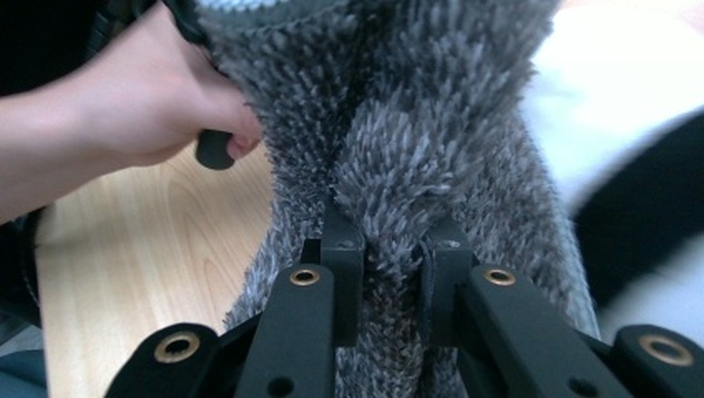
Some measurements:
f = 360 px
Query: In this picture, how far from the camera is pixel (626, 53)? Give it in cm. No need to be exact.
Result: About 25cm.
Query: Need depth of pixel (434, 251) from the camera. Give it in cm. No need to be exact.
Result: About 8cm.
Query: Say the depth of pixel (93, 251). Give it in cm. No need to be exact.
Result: About 28cm.
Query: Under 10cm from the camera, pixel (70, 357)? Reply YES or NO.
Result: NO.
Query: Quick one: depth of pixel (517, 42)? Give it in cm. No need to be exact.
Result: About 7cm.
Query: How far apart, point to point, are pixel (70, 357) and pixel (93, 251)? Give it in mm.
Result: About 79mm.
